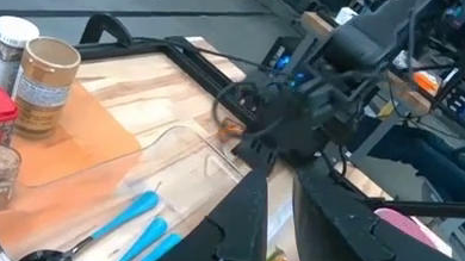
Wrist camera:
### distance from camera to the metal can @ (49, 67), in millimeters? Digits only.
419

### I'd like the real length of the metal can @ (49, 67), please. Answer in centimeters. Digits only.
12.1

